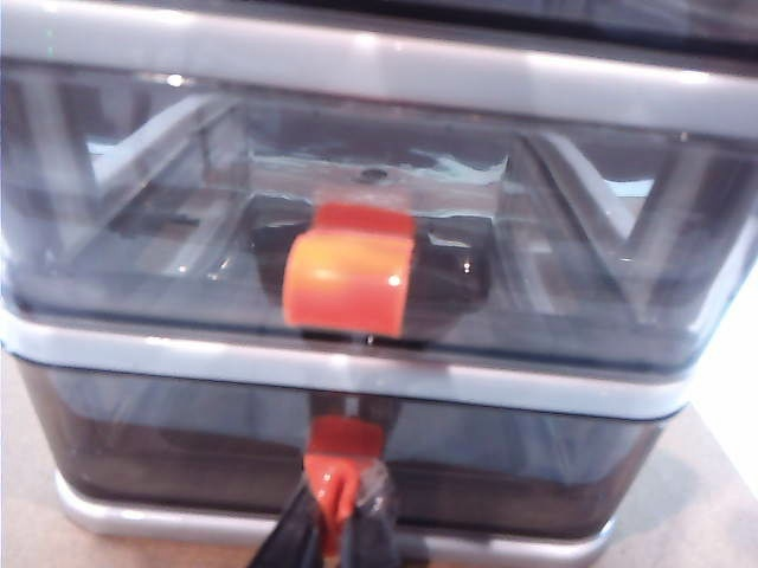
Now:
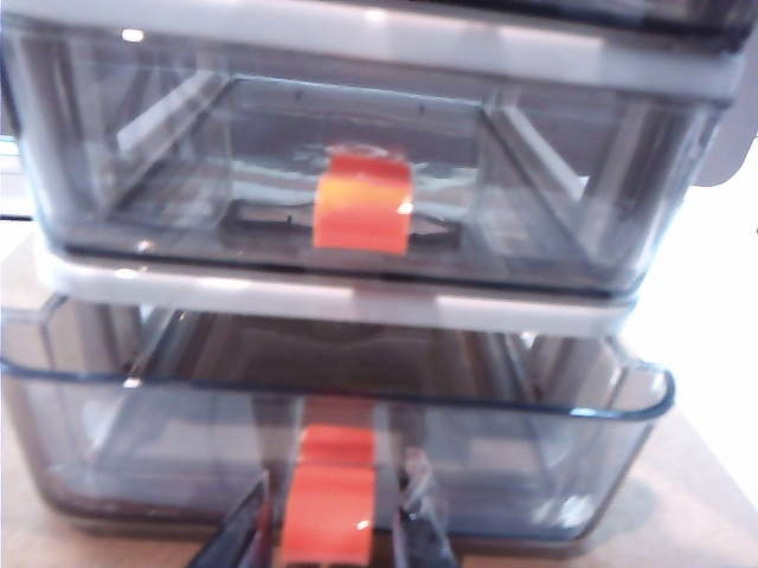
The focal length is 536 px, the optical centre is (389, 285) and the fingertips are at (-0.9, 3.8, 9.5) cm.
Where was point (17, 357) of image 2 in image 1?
out of view
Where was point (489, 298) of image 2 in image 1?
[512, 372]
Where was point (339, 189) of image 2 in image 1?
[318, 254]
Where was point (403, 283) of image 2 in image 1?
[409, 350]
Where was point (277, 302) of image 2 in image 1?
[259, 368]
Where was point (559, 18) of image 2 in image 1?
[596, 38]
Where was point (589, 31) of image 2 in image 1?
[634, 53]
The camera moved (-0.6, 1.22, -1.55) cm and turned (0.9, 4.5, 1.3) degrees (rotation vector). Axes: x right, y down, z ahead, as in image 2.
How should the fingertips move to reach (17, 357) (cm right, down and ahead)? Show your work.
Match in image 1: out of view, so can't triangulate
Depth ≈ 10.0 cm
Right of the camera = (x - centre x) × depth / focal length = (17 - 389) × 10.0 / 536 = -6.9 cm
Down from the camera = (y - centre y) × depth / focal length = (357 - 285) × 10.0 / 536 = 1.3 cm
From the fingertips = (right, down, depth) - fingertips = (-6.9, 1.3, 10.0) - (-0.9, 3.8, 9.5) = (-6.0, -2.5, 0.5) cm
If I closed now, would that point be between the fingertips? no
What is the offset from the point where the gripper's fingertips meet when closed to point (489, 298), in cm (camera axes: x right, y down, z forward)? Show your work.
Match in image 1: (512, 372)
Lens distortion: small
Without the rotation = (512, 372) rotated by (-0.9, -4.5, -1.3) degrees = (471, 377)
Disparity in y = 377 - 298 = 79 px
Pixels from centre = 377 - 285 = 92 px
Depth = (focal length × move down - pixels from centre × move ahead) / disparity = (536 × 1.22 - 92 × (-1.55)) / 79 = (653.92 - (-142.6)) / 79 = 796.52 / 79 = 10.1 cm
Right of the camera = (x - centre x) × depth / focal length = (489 - 389) × 10.1 / 536 = 1.9 cm
Down from the camera = (y - centre y) × depth / focal length = (298 - 285) × 10.1 / 536 = 0.2 cm
From the fingertips = (right, down, depth) - fingertips = (1.9, 0.2, 10.1) - (-0.9, 3.8, 9.5) = (2.8, -3.6, 0.6) cm
If I closed now, would that point be between the fingertips? no
